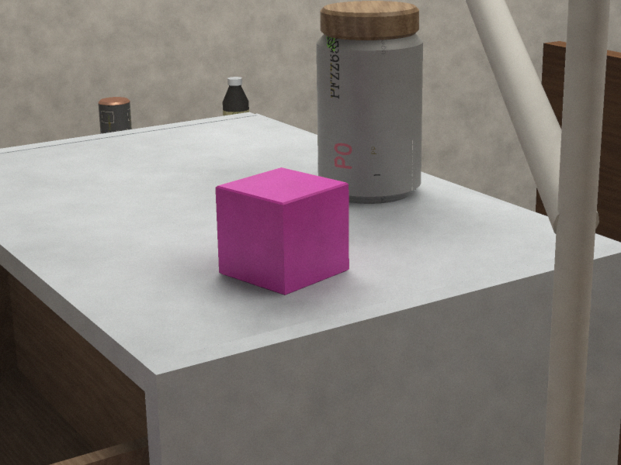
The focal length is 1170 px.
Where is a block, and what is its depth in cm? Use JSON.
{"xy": [282, 229], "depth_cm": 52.6}
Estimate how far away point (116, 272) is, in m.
0.570
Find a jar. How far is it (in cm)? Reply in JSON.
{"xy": [370, 98], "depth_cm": 64.7}
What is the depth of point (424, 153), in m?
3.419
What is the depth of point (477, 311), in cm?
54.2
